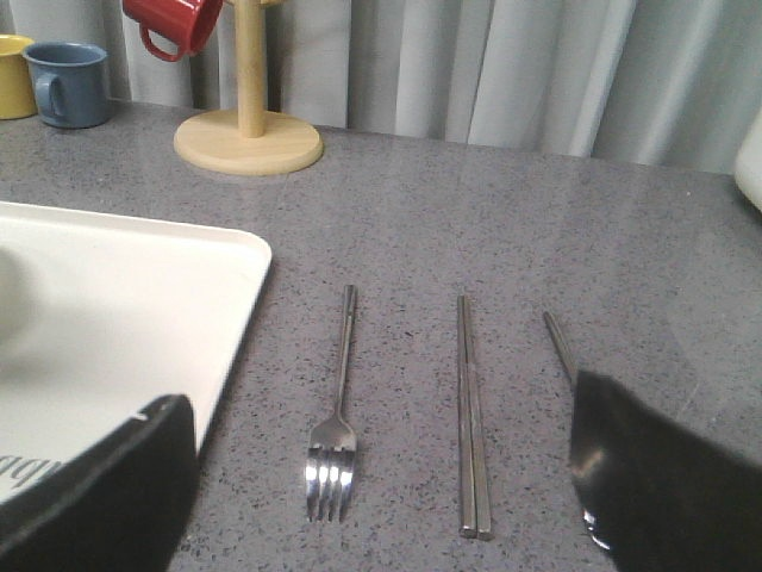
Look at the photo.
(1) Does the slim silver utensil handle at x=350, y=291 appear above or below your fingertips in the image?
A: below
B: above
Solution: B: above
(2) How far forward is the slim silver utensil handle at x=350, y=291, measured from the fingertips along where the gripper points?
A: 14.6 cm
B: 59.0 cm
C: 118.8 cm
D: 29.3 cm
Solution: D: 29.3 cm
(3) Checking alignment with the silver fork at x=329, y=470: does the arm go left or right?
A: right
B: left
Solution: B: left
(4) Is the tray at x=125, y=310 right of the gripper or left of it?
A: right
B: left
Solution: B: left
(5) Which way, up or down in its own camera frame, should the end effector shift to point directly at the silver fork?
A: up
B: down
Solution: B: down
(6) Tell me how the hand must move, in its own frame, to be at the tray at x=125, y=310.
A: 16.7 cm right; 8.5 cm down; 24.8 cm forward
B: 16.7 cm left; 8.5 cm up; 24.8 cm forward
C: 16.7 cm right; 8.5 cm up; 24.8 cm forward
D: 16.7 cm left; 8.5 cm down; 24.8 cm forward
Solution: D: 16.7 cm left; 8.5 cm down; 24.8 cm forward
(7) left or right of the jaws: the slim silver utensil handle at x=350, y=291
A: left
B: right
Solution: A: left
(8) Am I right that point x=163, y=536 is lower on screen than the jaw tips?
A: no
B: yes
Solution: B: yes
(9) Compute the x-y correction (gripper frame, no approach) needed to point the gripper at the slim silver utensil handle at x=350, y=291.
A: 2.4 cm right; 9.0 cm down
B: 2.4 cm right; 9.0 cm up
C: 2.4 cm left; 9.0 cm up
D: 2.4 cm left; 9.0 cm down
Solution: D: 2.4 cm left; 9.0 cm down
